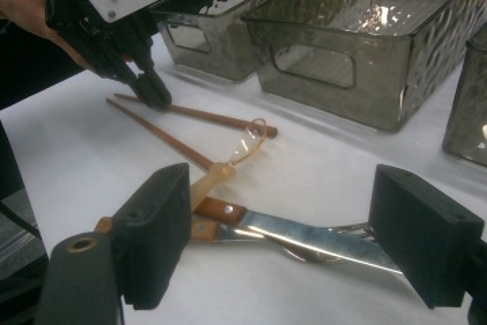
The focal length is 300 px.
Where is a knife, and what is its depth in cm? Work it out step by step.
Position in the image: (346, 247)
Edges: (296, 245), (302, 224)
Size in pixels = sqrt((302 - 296)^2 + (245 - 224)^2) = 22 px
True size ≈ 1.3 cm
Depth = focal length * true size / size in pixels = 300 * 1.3 / 22 = 17.7 cm
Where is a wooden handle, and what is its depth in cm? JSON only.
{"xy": [227, 213], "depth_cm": 19.2}
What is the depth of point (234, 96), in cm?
31.9
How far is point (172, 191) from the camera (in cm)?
8.0
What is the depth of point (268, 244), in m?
0.185
